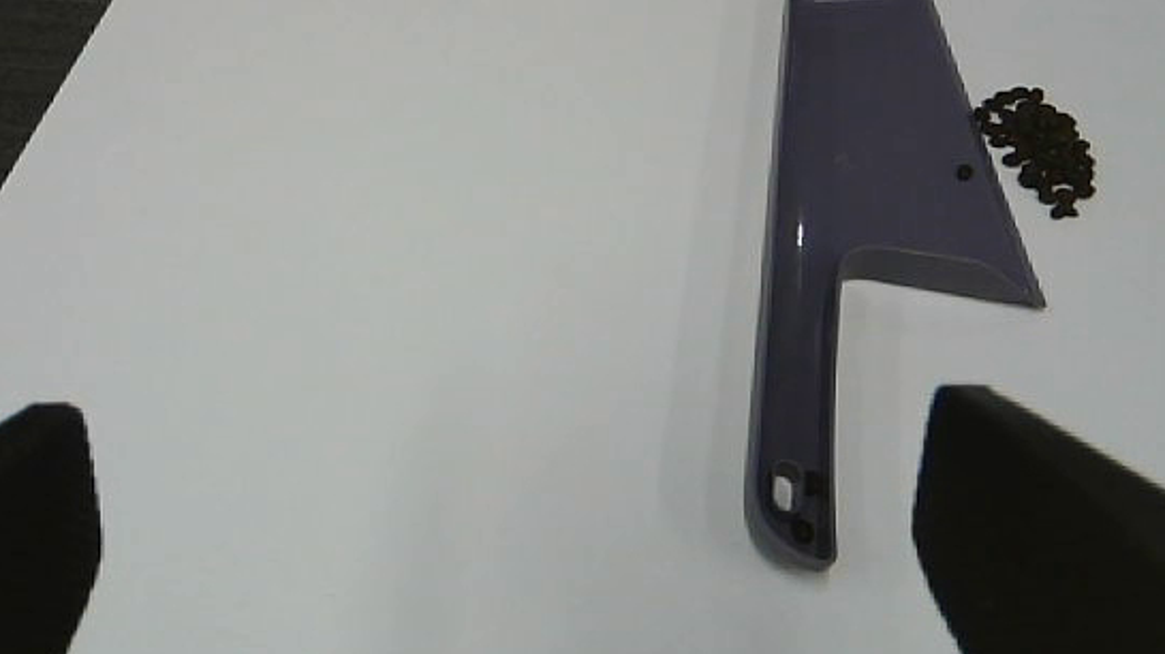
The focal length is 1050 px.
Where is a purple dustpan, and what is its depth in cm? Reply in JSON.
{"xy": [868, 133], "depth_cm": 52.1}
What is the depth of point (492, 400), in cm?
42.3
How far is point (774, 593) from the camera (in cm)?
37.7
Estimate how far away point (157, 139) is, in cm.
50.9
